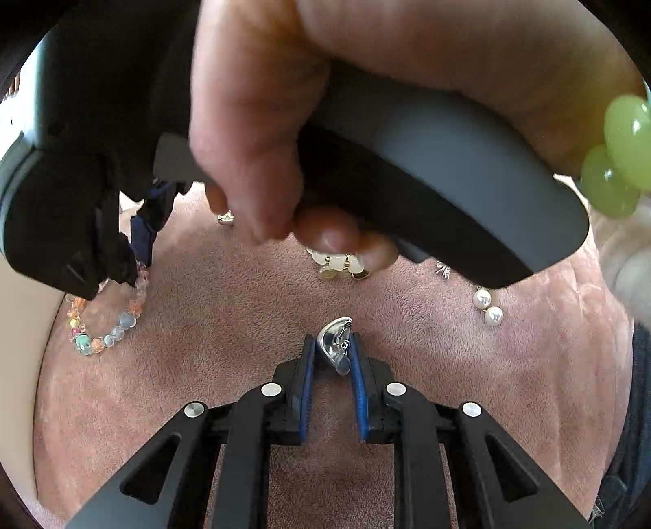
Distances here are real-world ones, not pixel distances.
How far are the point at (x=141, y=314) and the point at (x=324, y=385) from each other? A string stretched from the point at (x=141, y=314) to the point at (x=324, y=385) would measure 107mm.
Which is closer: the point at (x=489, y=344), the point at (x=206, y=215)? Measured from the camera, the closer of the point at (x=489, y=344) and the point at (x=206, y=215) is the point at (x=489, y=344).
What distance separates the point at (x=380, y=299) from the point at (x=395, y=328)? The distance of the point at (x=380, y=299) from the point at (x=395, y=328) is about 18mm.
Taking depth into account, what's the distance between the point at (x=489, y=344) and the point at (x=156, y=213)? Straight-line distance, the point at (x=489, y=344) to the point at (x=156, y=213): 204mm.
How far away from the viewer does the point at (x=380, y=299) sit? The distance between the lens and the point at (x=380, y=299) is 131mm.
